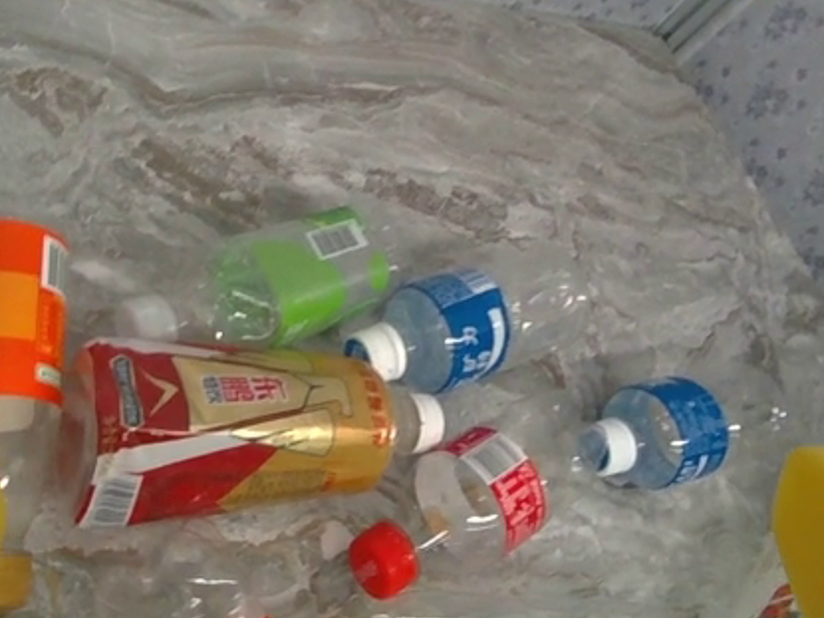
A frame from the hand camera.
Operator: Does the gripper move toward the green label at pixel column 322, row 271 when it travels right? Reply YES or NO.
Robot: NO
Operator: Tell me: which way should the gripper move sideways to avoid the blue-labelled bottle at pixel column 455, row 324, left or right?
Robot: left
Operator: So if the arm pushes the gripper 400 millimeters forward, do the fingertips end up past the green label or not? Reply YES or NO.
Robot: YES
